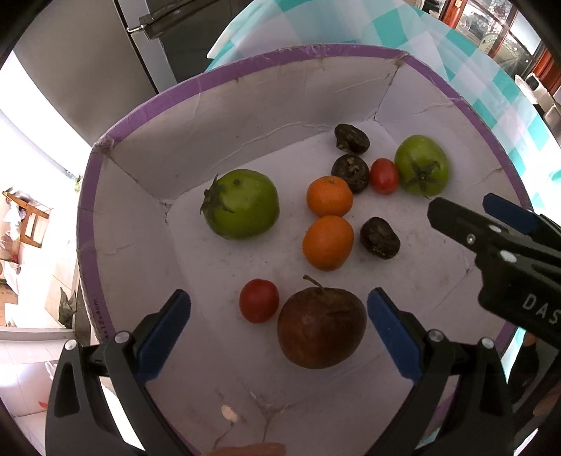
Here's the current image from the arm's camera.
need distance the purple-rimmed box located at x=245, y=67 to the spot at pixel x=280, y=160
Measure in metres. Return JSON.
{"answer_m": 0.111}
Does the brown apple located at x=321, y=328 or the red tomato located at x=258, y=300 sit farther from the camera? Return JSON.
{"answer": "red tomato"}
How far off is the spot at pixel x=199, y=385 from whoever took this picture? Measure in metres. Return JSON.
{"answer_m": 0.109}
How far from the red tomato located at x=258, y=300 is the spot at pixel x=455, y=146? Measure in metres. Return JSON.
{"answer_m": 0.249}
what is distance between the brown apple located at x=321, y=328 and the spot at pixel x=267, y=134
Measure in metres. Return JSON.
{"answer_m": 0.177}
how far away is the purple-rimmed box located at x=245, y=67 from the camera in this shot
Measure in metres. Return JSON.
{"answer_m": 0.123}
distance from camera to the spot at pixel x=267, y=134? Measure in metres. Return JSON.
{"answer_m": 0.199}
